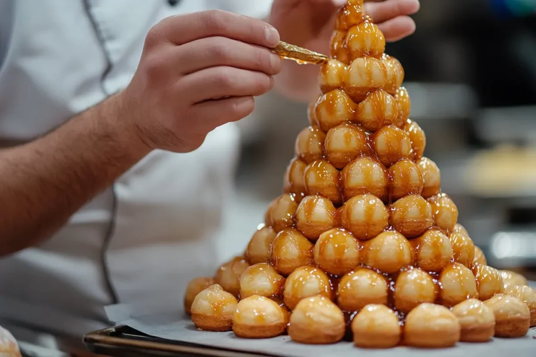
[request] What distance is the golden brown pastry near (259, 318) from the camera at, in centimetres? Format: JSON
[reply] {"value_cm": 65.9}
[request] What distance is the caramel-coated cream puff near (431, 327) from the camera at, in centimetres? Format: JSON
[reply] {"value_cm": 62.3}
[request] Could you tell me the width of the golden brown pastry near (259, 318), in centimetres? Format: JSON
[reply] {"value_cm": 4.2}
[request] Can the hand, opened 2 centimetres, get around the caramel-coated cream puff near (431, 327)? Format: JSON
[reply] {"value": false}
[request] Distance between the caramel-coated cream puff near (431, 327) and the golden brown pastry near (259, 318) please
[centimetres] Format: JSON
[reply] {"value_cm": 13.0}
